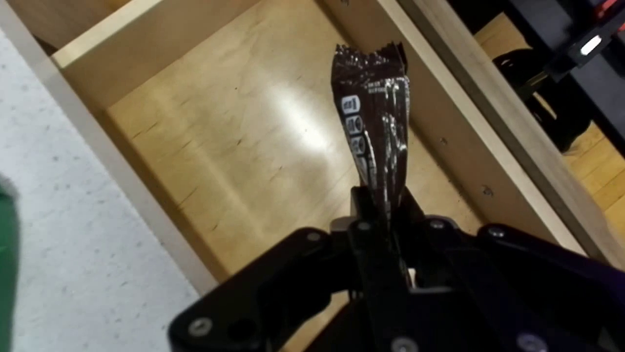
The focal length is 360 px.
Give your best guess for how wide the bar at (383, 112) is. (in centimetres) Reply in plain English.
The span of the bar at (383, 112) from edge to edge is 2.5 centimetres.

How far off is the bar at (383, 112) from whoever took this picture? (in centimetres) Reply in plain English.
In camera coordinates, the bar at (383, 112) has a depth of 14.5 centimetres.

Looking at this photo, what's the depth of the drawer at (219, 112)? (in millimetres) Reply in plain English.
Along the camera's viewing axis, the drawer at (219, 112) is 356 millimetres out.

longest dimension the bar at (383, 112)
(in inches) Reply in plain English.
The overall length of the bar at (383, 112) works out to 2.5 inches.

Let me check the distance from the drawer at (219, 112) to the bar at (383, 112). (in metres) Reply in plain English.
Between the drawer at (219, 112) and the bar at (383, 112), the distance is 0.247 metres.

